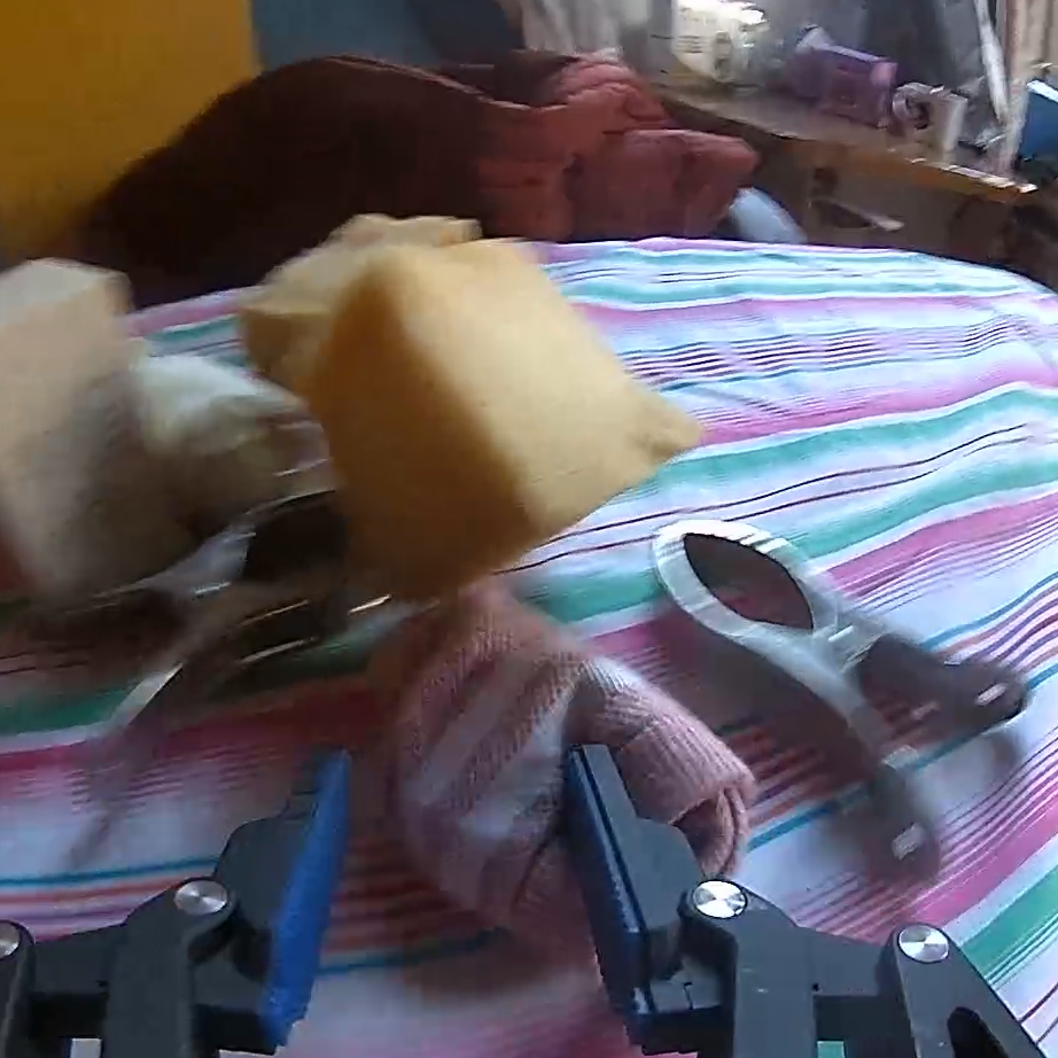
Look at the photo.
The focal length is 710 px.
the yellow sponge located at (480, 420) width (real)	7.1 centimeters
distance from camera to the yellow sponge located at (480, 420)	13.6 centimeters
